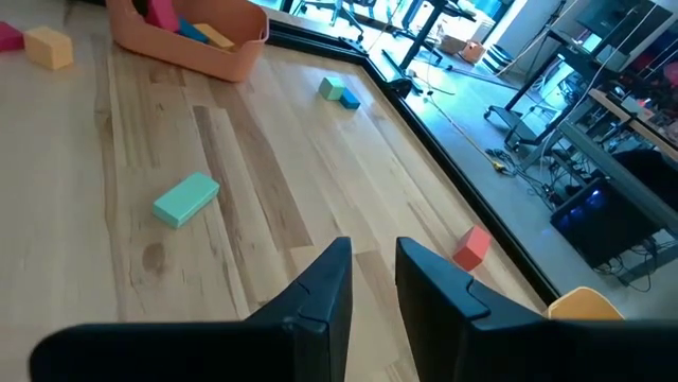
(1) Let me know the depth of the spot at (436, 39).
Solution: That's 424.0 cm.
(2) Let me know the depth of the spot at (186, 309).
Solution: That's 27.3 cm.
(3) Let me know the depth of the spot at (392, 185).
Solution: That's 52.1 cm.
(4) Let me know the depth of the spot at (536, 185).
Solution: That's 302.0 cm.
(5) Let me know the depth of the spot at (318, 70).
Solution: That's 68.0 cm.
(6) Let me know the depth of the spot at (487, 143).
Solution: That's 318.6 cm.
